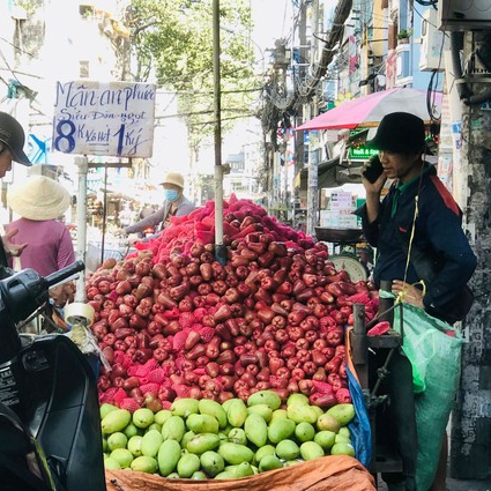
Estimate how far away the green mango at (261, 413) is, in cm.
485.9
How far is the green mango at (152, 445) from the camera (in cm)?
480.5
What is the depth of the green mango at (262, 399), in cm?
493.8
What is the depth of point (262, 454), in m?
4.729
